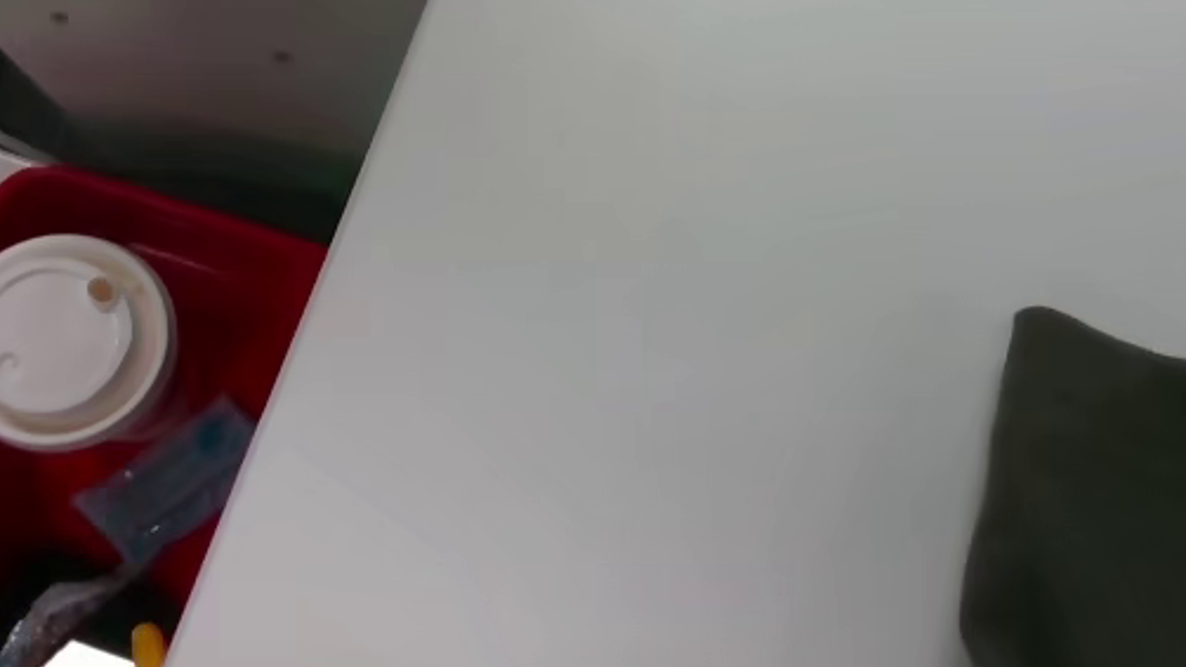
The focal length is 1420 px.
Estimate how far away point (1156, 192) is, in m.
0.253
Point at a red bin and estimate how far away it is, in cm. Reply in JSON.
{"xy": [135, 439], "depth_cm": 62.7}
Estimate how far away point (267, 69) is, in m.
0.621
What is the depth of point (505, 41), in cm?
24.4
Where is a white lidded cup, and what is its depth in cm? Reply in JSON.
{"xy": [76, 342], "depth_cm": 56.2}
